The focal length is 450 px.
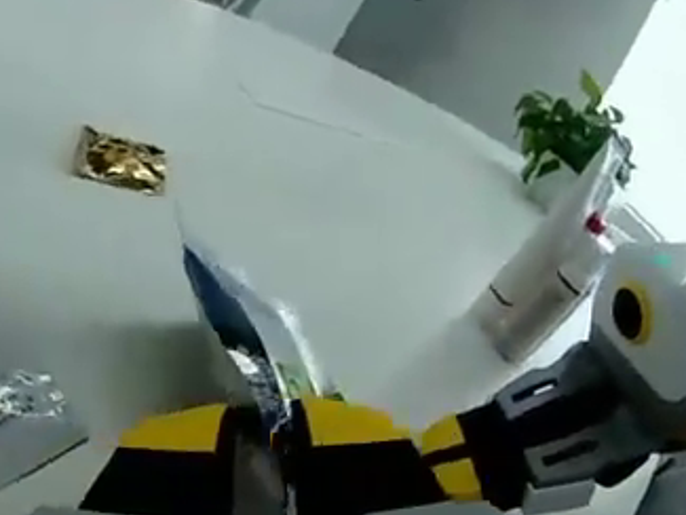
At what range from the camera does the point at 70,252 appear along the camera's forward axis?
0.630ft

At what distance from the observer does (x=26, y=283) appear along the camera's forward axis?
16.3cm

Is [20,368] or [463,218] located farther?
[463,218]

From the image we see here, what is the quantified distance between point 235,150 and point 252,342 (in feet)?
0.920

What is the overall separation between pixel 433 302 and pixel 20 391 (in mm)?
300

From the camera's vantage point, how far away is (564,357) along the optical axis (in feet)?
0.703

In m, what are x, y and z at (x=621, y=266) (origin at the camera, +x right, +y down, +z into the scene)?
(0.127, 0.009, 0.174)

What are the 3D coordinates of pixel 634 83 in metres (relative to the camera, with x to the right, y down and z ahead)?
(1.812, -0.932, 2.124)

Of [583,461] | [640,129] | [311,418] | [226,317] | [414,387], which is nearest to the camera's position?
[311,418]

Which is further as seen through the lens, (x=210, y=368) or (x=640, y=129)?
(x=640, y=129)

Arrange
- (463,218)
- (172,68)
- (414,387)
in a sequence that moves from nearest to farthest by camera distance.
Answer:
(414,387) < (172,68) < (463,218)

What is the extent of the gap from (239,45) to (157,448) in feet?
2.417

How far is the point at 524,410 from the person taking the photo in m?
0.194

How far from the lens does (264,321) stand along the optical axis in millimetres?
139

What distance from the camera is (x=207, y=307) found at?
5.31 inches

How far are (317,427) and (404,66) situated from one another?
3.565m

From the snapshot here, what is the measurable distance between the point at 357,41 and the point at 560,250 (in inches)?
147.83

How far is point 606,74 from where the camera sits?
2.243 meters

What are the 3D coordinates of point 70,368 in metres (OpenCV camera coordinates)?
(-0.106, 0.048, 0.152)

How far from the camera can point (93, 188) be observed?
234 mm

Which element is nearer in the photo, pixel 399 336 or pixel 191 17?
pixel 399 336

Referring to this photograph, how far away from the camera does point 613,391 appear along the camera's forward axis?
0.590 ft

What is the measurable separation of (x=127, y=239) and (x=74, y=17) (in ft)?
1.297
